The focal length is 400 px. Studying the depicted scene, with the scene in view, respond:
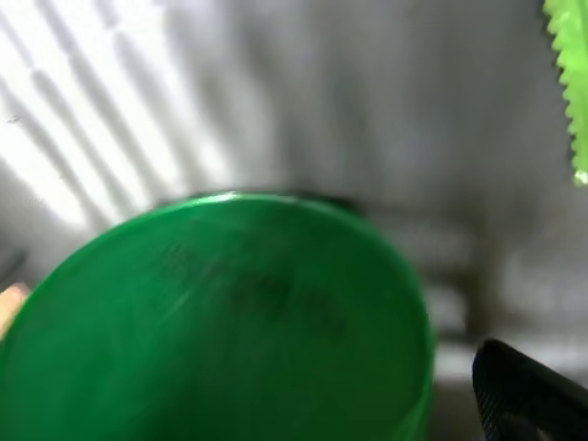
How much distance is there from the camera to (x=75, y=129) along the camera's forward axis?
0.295 ft

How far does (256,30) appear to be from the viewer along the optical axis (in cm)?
7.1

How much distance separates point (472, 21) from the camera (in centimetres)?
6.5

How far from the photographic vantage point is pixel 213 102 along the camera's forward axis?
81mm

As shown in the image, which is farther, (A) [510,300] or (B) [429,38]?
(A) [510,300]

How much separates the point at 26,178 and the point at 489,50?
0.342ft

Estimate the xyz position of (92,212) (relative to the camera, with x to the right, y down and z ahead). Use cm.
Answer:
(-5.3, -0.2, 10.2)

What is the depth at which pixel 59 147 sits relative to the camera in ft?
0.307

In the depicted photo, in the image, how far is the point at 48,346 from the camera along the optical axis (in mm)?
77

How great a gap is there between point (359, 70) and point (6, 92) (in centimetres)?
7.9

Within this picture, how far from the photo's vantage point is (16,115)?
0.090 metres

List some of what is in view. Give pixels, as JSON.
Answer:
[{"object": "green lid", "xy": [216, 319]}]

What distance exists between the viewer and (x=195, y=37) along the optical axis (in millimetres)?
74

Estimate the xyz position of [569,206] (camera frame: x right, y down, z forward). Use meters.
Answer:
(0.053, -0.003, 0.078)

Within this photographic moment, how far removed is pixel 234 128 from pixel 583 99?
0.063 m

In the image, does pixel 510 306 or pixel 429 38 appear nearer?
pixel 429 38

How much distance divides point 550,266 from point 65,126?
113mm
